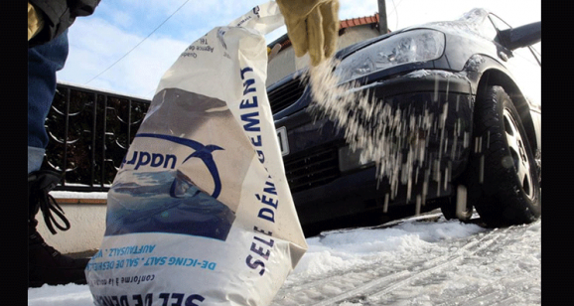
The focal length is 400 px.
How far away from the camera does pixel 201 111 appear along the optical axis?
0.88m

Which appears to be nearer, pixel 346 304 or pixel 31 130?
pixel 346 304

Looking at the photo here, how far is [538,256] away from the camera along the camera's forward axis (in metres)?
1.29

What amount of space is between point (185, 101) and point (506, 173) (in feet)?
4.94

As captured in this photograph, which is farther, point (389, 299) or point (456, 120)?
point (456, 120)

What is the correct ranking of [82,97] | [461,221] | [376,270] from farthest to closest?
[82,97] > [461,221] > [376,270]

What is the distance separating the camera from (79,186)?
3.05m

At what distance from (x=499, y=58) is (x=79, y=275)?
87.0 inches

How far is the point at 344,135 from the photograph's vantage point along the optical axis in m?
1.75

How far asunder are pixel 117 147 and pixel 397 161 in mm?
2518

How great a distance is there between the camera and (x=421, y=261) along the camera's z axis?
1326 millimetres

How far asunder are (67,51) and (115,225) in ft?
2.75

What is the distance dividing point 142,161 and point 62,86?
2507mm

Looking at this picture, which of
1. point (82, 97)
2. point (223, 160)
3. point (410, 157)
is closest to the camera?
point (223, 160)

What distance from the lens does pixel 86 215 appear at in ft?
9.16

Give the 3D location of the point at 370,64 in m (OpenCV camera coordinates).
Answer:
(0.38, -0.41, 1.86)

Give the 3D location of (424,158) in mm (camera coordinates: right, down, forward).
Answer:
(572, 23, 1685)

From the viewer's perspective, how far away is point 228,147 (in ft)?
2.78

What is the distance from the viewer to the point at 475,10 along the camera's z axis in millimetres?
2623

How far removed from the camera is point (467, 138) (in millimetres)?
1773

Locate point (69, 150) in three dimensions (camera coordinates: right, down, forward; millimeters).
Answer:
(-1643, -19, 3031)

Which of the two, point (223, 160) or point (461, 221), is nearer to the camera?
point (223, 160)

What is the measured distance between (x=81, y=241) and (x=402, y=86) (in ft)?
7.62
